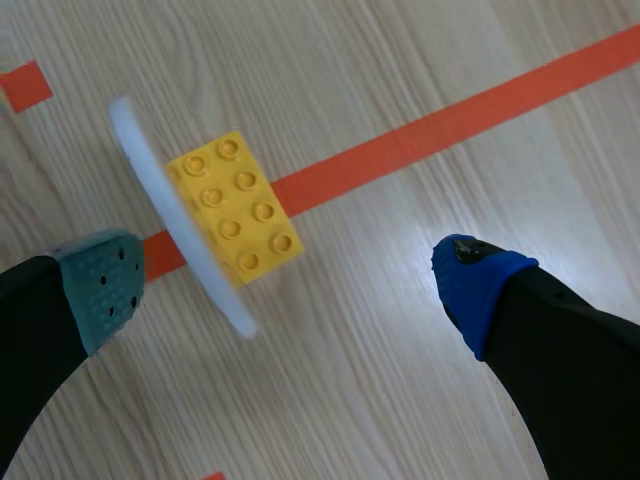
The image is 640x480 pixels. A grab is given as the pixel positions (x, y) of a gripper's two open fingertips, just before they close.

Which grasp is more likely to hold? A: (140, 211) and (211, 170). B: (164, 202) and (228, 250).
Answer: A

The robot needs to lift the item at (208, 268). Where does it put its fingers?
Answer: [[160, 245], [231, 207]]

